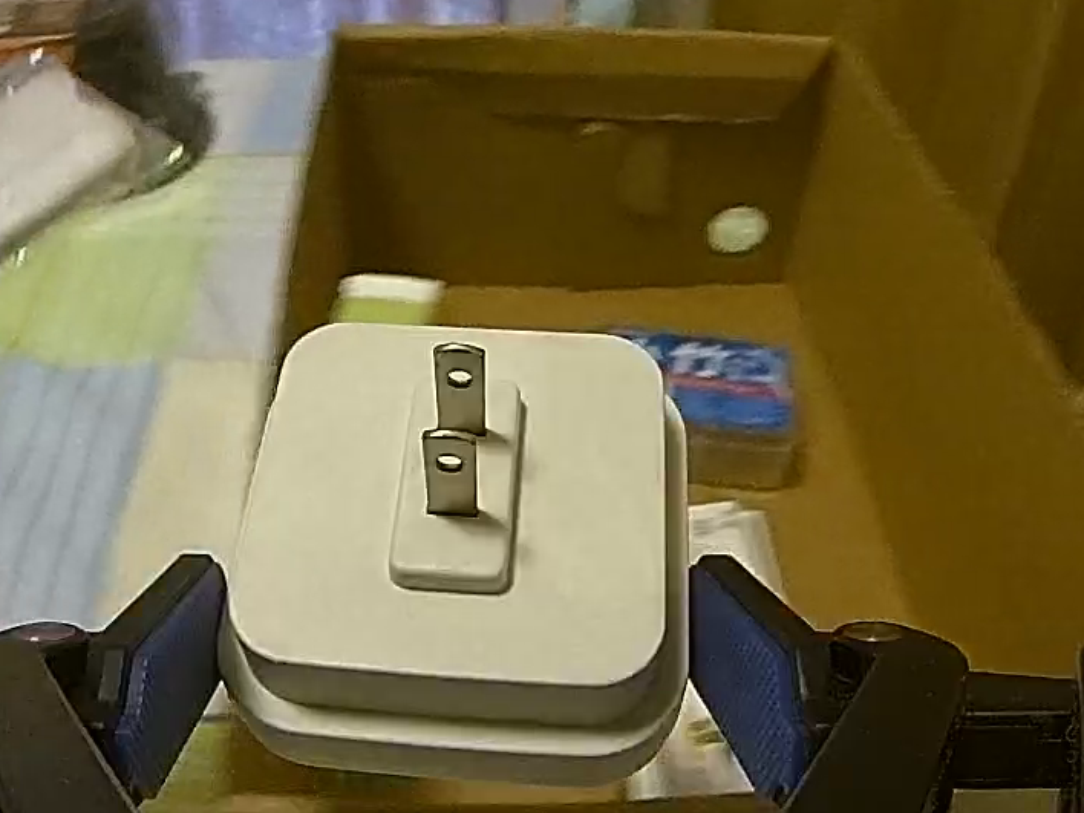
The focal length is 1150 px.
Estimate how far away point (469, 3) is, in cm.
153.4
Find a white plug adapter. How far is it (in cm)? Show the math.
Pixel: (464, 527)
Edges: (237, 539), (687, 565)
Apparent size = √((687 - 237)² + (565 - 539)²) = 451 px
Actual size ≈ 5.3 cm
Distance from the camera = focal length · actual size / apparent size = 1150 · 5.3 / 451 = 13.5 cm
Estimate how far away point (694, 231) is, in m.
0.501
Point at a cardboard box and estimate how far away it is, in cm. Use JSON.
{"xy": [550, 175], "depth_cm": 47.9}
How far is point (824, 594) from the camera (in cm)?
38.1
